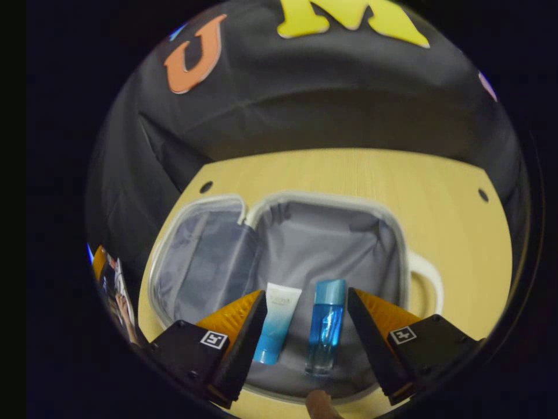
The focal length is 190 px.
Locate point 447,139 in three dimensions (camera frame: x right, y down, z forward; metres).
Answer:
(0.486, -0.261, 0.365)

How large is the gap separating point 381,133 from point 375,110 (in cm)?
8.3

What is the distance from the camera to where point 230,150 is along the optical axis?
0.560m

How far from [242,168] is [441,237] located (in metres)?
0.521

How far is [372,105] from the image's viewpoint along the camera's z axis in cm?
39.3

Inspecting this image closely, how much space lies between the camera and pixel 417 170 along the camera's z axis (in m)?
0.355

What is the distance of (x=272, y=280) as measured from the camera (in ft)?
0.845

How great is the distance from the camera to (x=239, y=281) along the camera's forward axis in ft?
0.740

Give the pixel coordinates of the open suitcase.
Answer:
(334,204)

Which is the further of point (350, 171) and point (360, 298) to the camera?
point (350, 171)

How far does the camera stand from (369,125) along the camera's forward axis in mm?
452

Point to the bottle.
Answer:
[326, 326]

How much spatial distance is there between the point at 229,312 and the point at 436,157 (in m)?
0.577

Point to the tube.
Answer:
[277, 325]

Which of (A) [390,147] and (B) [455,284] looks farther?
(A) [390,147]

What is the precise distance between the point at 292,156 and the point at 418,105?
39.4 cm

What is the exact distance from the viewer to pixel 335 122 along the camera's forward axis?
478mm

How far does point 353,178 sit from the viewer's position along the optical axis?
0.389 metres

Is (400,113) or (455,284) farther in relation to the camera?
(400,113)

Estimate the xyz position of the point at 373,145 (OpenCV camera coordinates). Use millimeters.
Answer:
(276, -227, 500)
